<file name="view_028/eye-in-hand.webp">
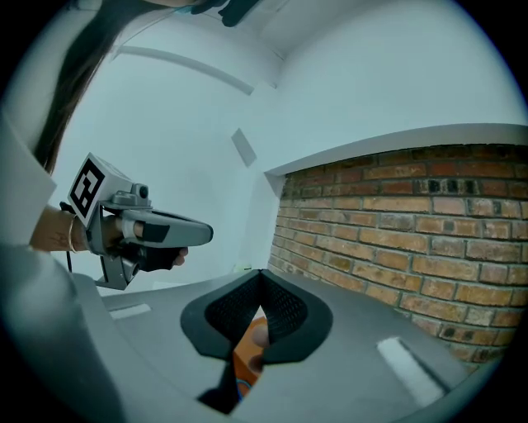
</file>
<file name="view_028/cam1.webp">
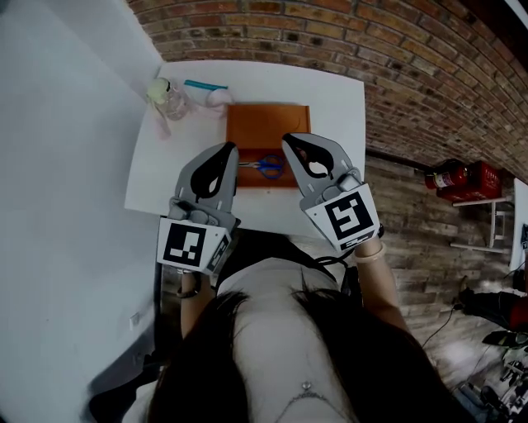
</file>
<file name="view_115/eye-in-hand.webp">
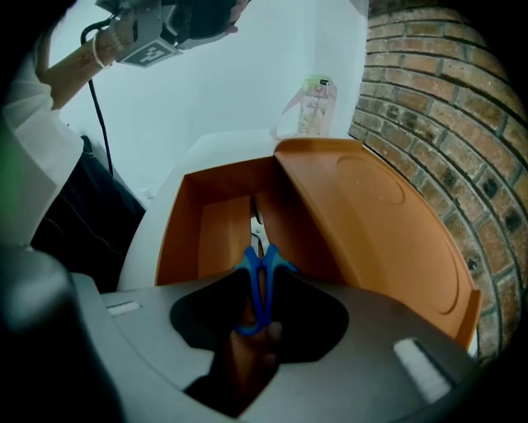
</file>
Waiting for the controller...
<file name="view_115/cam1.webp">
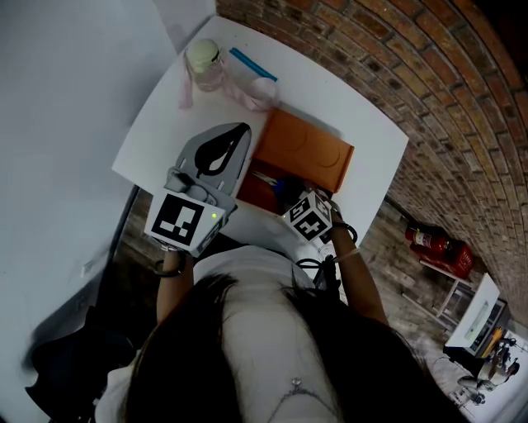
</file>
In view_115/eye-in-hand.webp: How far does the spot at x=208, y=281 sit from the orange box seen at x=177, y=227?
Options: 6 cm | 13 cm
6 cm

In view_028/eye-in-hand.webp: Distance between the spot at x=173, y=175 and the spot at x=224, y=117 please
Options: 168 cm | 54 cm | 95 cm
54 cm

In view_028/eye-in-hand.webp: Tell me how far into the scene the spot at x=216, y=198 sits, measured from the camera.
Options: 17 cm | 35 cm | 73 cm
73 cm

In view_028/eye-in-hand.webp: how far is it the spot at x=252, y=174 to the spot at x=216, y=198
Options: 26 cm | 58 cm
26 cm

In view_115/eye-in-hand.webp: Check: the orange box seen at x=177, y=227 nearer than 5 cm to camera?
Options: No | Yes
No

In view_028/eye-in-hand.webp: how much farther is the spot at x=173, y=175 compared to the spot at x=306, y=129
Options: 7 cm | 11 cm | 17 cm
11 cm

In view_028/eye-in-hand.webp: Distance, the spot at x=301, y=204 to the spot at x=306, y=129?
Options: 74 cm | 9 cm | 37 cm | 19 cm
37 cm

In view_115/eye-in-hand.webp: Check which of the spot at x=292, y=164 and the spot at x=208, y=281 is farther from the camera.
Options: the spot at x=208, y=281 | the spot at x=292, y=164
the spot at x=292, y=164

